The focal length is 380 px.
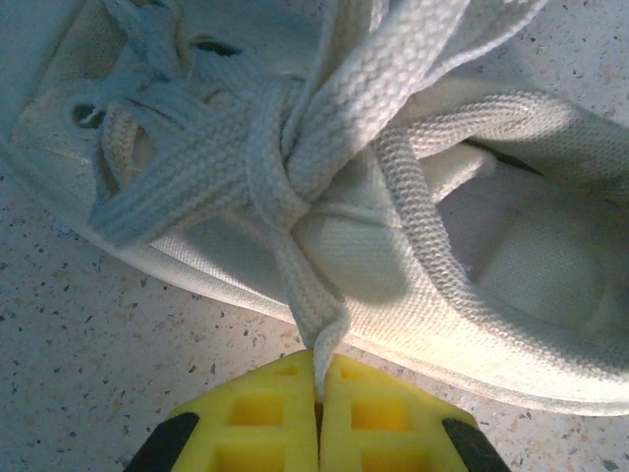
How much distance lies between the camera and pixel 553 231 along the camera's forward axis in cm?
12.0

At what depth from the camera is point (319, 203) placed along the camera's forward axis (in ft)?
0.226

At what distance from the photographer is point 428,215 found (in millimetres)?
62

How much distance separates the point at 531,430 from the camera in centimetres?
13.7

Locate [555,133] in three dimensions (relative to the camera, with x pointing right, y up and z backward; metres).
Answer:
(0.049, 0.021, -0.076)

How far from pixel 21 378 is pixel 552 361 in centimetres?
17.1

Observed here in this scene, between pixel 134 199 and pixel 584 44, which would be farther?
pixel 584 44

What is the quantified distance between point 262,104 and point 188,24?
0.055m

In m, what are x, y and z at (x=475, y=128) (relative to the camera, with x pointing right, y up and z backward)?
(0.030, 0.020, -0.072)

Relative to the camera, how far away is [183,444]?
0.186 ft

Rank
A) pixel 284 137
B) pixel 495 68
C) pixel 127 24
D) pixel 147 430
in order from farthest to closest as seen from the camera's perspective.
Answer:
pixel 495 68 > pixel 147 430 > pixel 127 24 > pixel 284 137

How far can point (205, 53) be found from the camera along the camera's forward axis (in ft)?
0.309

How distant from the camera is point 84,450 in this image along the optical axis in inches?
5.37

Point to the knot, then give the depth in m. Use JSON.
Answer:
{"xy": [285, 203], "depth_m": 0.065}

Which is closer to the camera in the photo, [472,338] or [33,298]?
[472,338]

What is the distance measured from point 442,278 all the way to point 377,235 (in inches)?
0.52

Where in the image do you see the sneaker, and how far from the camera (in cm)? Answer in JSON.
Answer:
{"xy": [531, 265], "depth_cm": 12.0}

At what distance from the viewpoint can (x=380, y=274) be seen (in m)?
0.069

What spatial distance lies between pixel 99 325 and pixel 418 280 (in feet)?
0.422

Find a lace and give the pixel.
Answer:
(297, 285)
